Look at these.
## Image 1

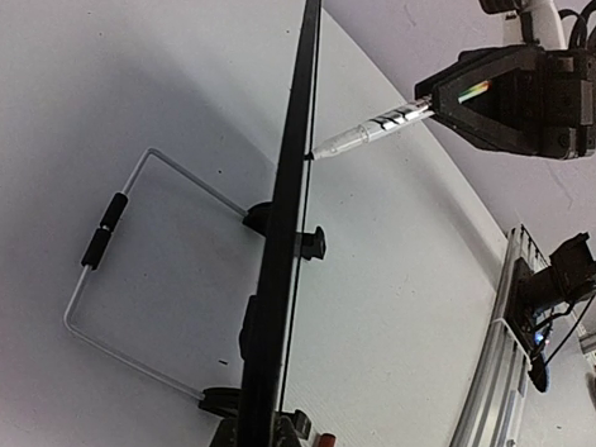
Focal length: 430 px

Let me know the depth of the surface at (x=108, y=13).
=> 37 cm.
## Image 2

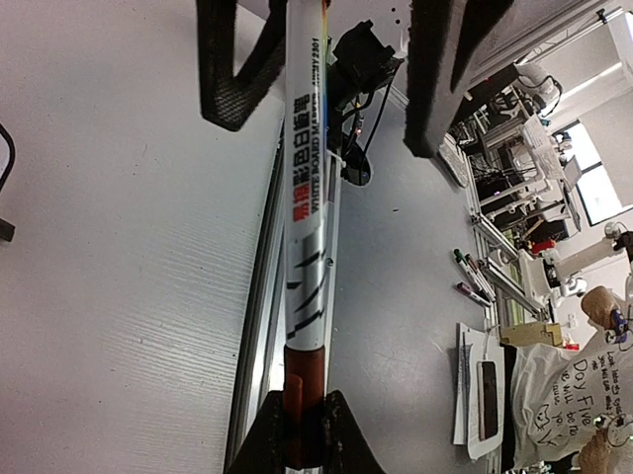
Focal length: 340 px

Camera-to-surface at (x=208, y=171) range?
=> 35 cm.
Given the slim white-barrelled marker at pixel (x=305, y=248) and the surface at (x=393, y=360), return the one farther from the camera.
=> The surface at (x=393, y=360).
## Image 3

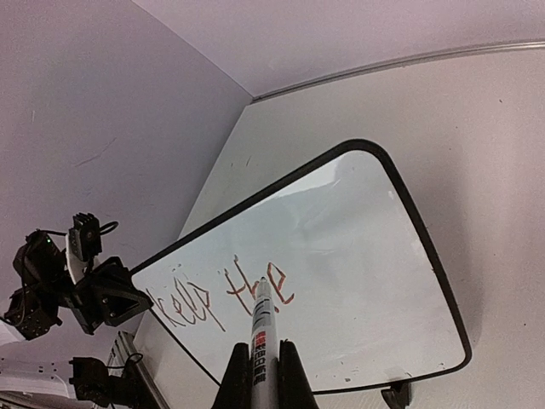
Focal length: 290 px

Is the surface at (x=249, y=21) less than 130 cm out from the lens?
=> Yes.
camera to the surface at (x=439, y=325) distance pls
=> 18 cm.
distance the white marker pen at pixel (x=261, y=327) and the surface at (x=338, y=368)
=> 17 cm.
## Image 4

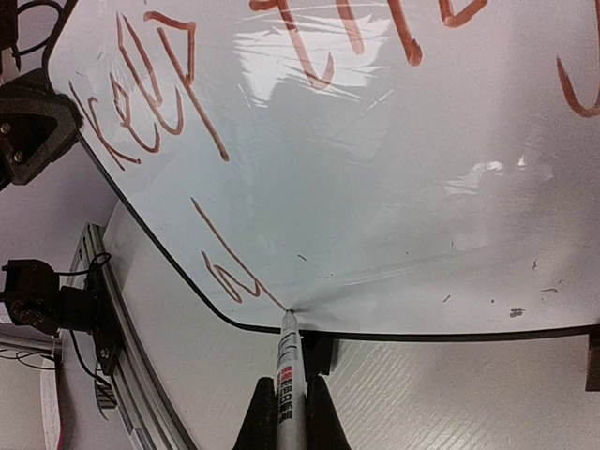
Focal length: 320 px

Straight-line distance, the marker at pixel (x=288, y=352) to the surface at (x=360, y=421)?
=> 5 cm.
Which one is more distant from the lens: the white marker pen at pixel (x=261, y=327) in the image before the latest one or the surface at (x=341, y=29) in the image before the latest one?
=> The surface at (x=341, y=29) in the image before the latest one.
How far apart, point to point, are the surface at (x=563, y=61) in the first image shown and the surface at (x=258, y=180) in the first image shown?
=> 27 cm.
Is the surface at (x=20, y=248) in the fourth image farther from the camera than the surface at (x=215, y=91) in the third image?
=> No.
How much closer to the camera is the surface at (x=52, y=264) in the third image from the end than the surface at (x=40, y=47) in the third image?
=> 24 cm.
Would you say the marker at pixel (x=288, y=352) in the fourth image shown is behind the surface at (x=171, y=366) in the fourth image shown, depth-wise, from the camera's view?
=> No.
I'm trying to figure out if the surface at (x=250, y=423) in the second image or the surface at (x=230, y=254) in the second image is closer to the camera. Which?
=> The surface at (x=250, y=423) in the second image.
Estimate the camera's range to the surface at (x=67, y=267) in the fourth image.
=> 54 cm.
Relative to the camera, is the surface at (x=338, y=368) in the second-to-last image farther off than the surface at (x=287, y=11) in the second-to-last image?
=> No.
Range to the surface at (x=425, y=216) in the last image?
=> 10 cm.
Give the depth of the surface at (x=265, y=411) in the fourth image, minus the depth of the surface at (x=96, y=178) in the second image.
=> -19 cm.
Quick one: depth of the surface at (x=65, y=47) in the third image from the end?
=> 28 cm.
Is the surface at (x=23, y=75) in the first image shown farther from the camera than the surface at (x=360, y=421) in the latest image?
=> Yes.
